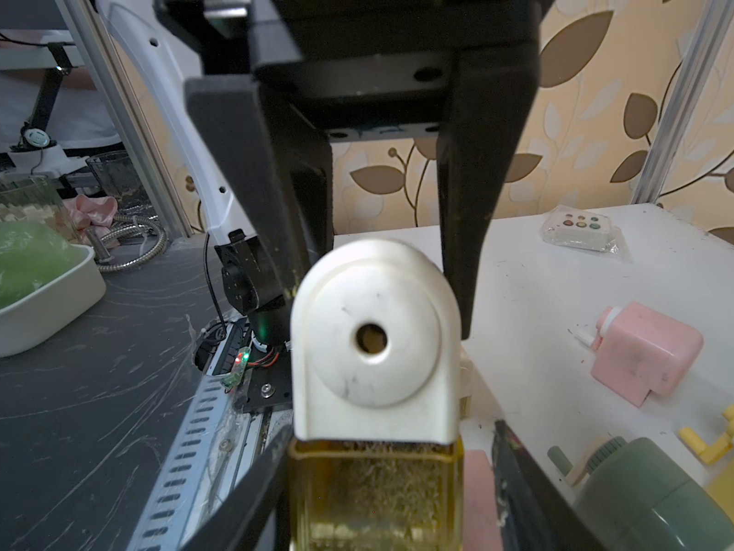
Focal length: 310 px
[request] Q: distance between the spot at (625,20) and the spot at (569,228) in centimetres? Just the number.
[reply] 36.7
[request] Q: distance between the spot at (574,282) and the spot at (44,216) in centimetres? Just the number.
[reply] 88.2
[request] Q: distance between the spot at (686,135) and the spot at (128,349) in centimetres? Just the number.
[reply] 102.9
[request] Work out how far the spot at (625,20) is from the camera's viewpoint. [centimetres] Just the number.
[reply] 50.1
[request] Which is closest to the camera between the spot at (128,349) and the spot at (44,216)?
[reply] spot at (128,349)
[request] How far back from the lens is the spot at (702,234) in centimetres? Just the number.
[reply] 50.6
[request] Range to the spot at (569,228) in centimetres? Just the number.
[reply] 50.8
